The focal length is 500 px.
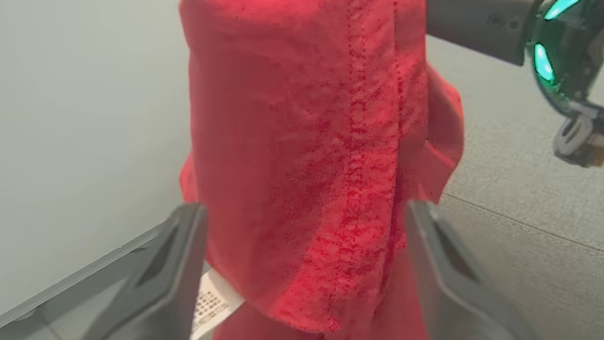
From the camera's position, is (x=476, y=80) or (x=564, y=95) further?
(x=476, y=80)

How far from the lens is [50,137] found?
71.0cm

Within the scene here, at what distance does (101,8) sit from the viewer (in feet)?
2.34

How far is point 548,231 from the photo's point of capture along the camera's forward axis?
425 millimetres

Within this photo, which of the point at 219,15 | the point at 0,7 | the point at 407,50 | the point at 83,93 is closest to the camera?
the point at 219,15

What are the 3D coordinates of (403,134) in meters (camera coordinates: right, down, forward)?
(0.038, -0.013, 0.185)

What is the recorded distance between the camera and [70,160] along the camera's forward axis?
74.4 centimetres

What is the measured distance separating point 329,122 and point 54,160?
663 millimetres

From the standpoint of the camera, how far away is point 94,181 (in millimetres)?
787

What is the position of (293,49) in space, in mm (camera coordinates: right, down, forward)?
(-2, -39, 159)

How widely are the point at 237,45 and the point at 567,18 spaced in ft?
0.37

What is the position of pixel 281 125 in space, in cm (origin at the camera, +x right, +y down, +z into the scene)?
(-0.7, -1.5, 17.0)

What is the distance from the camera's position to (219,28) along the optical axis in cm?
15.1

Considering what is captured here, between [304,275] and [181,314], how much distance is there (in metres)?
0.11

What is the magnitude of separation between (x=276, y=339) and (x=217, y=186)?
91mm

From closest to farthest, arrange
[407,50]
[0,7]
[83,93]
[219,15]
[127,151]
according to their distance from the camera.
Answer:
[219,15] < [407,50] < [0,7] < [83,93] < [127,151]

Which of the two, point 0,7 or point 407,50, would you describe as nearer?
point 407,50

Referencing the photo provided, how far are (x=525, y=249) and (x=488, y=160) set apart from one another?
0.10 meters

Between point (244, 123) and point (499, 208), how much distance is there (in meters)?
0.35

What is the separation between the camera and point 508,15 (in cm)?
18.0

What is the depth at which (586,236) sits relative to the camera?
1.345 ft

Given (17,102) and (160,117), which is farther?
(160,117)

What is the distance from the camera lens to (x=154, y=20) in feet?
2.57
